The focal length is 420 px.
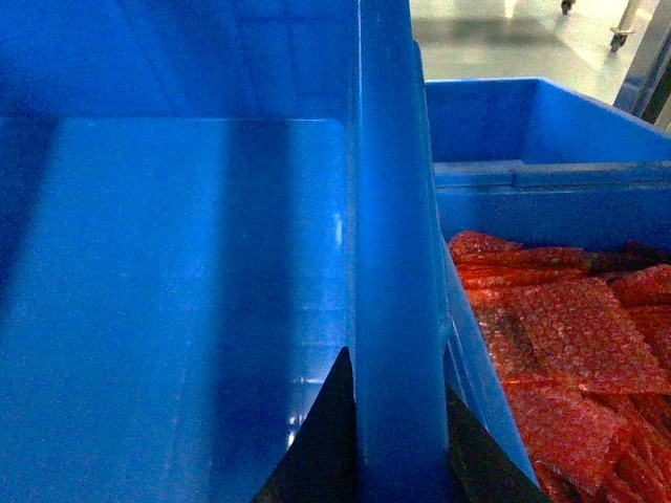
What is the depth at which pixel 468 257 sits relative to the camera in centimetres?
38.9

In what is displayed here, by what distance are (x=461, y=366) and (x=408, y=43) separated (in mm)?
161

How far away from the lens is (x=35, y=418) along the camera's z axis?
8.42 inches

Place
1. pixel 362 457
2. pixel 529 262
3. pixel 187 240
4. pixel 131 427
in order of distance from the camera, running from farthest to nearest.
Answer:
pixel 529 262 → pixel 187 240 → pixel 131 427 → pixel 362 457

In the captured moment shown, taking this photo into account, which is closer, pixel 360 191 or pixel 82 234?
pixel 360 191

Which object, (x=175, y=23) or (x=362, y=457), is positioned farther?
(x=175, y=23)

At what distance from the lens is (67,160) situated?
0.284 metres

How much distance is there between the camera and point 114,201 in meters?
0.271

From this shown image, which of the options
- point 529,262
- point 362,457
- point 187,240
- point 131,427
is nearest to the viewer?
point 362,457

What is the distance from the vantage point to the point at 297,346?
229mm

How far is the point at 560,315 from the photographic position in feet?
1.190

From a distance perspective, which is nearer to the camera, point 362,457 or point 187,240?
point 362,457

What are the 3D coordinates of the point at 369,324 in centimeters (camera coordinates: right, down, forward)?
(0.5, 1.2, 7.5)

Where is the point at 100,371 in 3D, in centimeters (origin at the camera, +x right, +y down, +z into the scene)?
(-13.0, 6.0, 22.4)

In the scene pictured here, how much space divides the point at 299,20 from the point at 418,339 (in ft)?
0.711

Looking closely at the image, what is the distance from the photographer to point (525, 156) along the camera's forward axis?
0.758 m

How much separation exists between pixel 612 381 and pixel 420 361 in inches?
12.35

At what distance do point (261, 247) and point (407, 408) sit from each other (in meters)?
0.198

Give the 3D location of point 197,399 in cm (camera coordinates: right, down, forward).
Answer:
(-7.5, 7.3, 21.7)

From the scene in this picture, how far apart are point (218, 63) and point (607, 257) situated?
0.413 meters

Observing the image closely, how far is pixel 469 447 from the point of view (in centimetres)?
6.7

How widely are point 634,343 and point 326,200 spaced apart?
0.903 feet

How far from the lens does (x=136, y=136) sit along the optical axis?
11.35 inches
